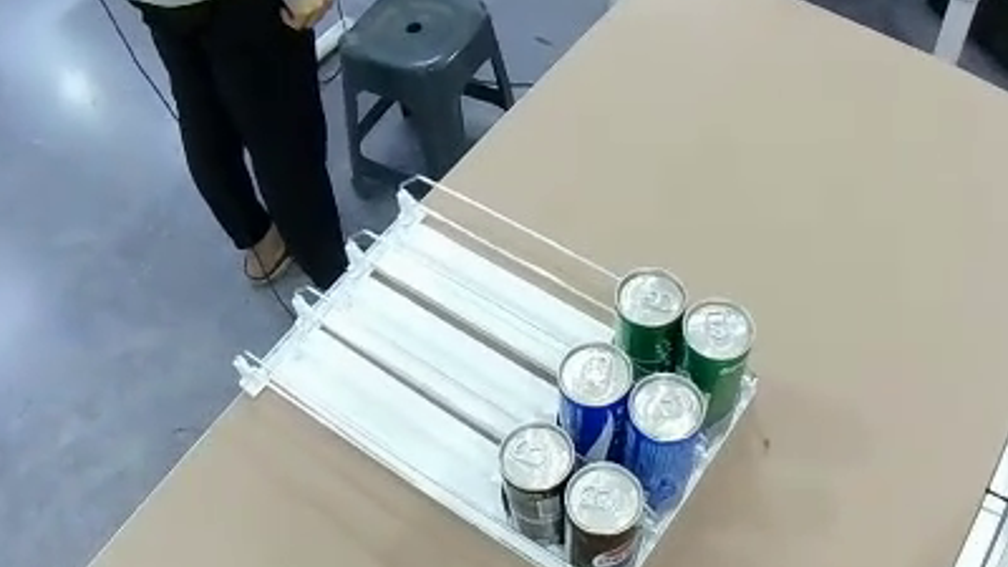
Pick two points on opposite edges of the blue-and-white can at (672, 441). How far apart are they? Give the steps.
Real span ≈ 4.8 cm
Edges: (629, 440), (699, 443)
Span in the image = √((699 − 629)² + (443 − 440)²) = 70 px
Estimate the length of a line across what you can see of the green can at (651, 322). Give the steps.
Real span ≈ 4.5 cm
Edges: (618, 322), (681, 322)
Span in the image = 681 − 618 = 63 px
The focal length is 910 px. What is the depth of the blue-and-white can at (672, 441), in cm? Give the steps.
Depth = focal length × real span ÷ span in the image = 910 × 4.8 ÷ 70 = 62.4 cm
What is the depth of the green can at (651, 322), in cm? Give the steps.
Depth = focal length × real span ÷ span in the image = 910 × 4.5 ÷ 63 = 65.0 cm
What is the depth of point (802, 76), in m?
0.951
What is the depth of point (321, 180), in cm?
158.7
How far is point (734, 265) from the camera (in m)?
0.825
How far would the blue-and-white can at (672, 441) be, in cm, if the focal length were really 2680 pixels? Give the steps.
Depth = focal length × real span ÷ span in the image = 2680 × 4.8 ÷ 70 = 183.8 cm
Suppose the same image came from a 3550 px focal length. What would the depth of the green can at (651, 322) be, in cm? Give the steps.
Depth = focal length × real span ÷ span in the image = 3550 × 4.5 ÷ 63 = 253.6 cm
